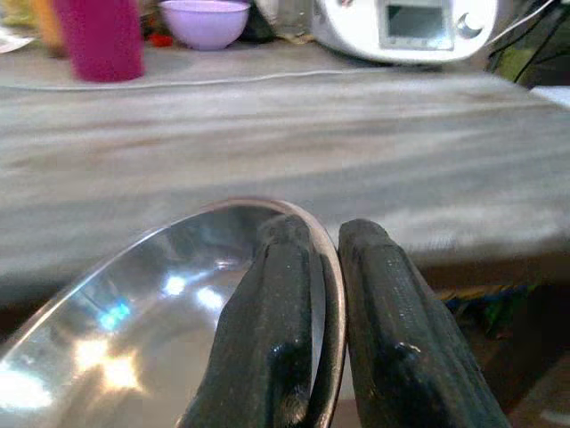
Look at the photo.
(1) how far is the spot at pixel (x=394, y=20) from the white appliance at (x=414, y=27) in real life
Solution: 0.033 metres
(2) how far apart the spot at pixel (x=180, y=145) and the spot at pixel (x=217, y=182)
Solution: 0.068 metres
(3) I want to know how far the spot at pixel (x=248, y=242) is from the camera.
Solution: 0.170 metres
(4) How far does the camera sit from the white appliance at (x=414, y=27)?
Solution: 0.549 metres
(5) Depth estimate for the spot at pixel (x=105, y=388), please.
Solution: 0.159 metres
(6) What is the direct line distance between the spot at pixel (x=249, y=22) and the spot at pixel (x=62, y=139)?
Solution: 0.429 metres
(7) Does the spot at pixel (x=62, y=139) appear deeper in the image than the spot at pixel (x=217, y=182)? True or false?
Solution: true
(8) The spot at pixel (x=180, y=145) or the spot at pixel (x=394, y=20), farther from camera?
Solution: the spot at pixel (x=394, y=20)
